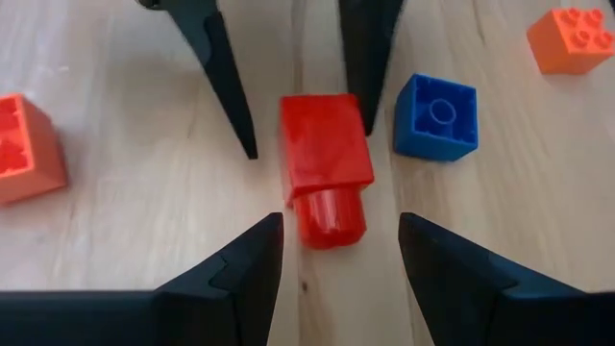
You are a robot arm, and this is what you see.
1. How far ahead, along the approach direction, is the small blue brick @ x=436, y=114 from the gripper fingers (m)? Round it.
0.05
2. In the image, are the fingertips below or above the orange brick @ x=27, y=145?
Below
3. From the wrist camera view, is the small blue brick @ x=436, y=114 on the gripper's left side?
No
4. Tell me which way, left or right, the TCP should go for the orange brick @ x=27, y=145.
left
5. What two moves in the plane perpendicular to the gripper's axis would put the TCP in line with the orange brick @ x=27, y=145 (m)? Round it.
left by 0.11, up by 0.03
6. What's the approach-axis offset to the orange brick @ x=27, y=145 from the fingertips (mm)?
7
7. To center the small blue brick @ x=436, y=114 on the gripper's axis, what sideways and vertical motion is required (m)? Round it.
right by 0.05, up by 0.03
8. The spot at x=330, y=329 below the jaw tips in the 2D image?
Yes
